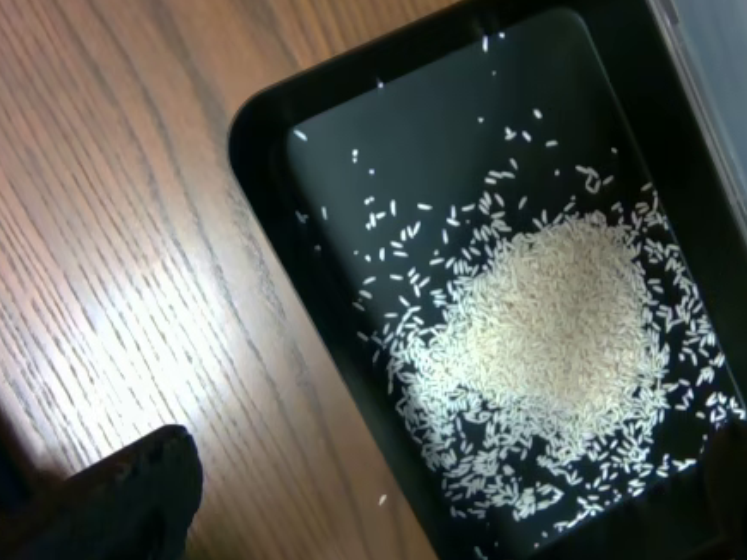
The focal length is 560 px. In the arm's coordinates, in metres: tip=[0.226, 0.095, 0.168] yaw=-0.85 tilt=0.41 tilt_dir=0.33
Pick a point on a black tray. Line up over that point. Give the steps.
Black tray: at (394, 102)
Where the gripper would land: (387, 299)
Gap right in the picture ≈ 0.003 m
Gap up in the picture ≈ 0.092 m
Picture right, in the arm's axes = (cos(yaw), sin(yaw)) = (cos(-0.85), sin(-0.85)) = (0.660, -0.751)
Picture up, in the arm's axes = (-sin(yaw), cos(yaw)) = (0.751, 0.660)
Move = gap right × picture right + gap up × picture up = 0.003 × (0.660, -0.751) + 0.092 × (0.751, 0.660) = (0.071, 0.058) m
New position = tip + move = (0.226, 0.095) + (0.071, 0.058) = (0.297, 0.153) m
Length of the move = √(0.071² + 0.058²) = 0.092 m
Lined up already (within 0.02 m)? 0.092 ≥ 0.02, so no
